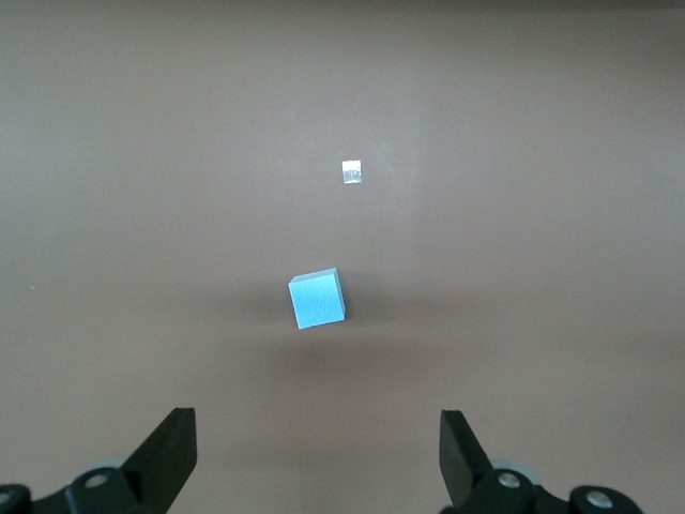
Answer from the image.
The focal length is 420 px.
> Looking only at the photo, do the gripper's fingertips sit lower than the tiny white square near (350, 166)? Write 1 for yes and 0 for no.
1.
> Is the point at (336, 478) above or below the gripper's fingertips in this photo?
Below.
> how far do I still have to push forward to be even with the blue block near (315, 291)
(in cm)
About 36.1 centimetres.
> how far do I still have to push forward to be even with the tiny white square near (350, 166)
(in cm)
About 40.7 centimetres.
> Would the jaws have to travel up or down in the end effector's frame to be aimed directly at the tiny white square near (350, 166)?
Up.
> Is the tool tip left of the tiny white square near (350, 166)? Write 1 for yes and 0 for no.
1
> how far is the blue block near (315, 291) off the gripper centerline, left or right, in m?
Left: 0.029 metres.
